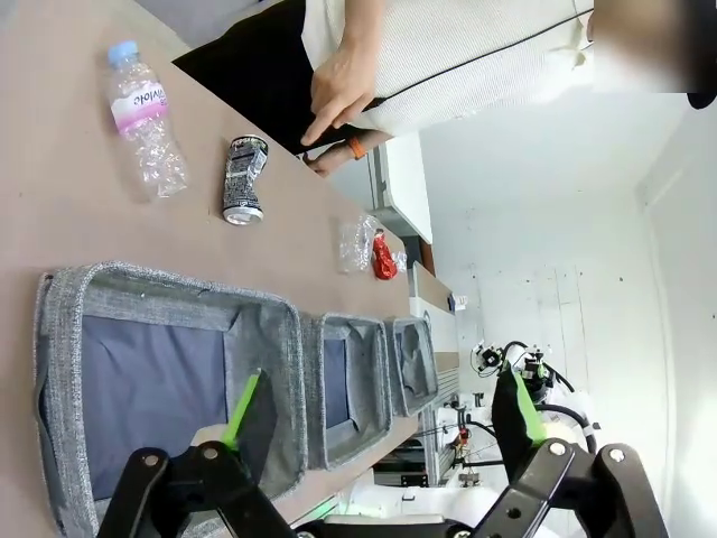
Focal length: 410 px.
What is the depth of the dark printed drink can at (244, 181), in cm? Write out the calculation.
True size: about 11.8 cm
Edge pixels: (241, 225), (248, 135)
Apparent size = sqrt((248 - 241)^2 + (225 - 135)^2) = 90 px
Distance from the camera = focal length * true size / apparent size = 410 * 11.8 / 90 = 53.8 cm
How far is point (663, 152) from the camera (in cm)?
279.8
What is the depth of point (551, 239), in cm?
377.0
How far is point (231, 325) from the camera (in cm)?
46.5
